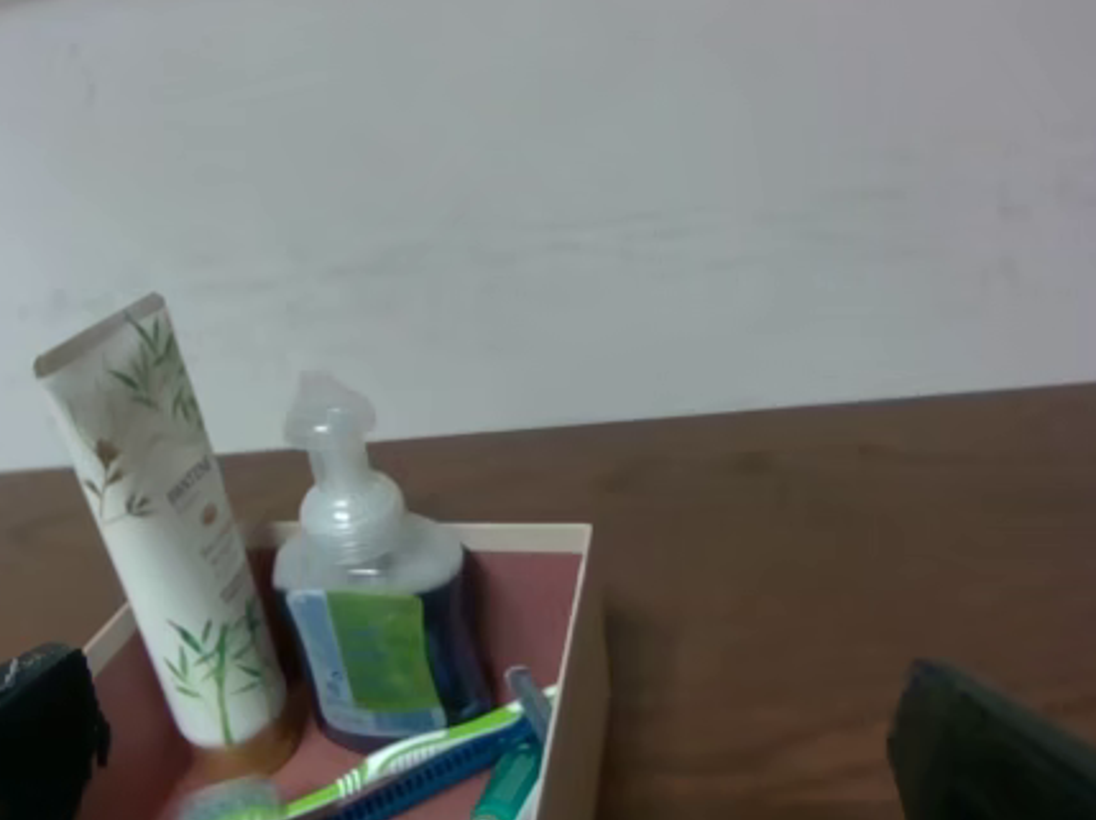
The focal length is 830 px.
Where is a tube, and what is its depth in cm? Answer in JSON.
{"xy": [164, 542], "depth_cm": 31.0}
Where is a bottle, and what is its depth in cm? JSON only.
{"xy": [361, 622], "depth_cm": 32.8}
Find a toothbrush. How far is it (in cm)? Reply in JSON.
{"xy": [343, 793], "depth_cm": 31.3}
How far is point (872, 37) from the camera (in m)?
0.503
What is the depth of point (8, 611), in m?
0.519
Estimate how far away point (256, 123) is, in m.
0.567
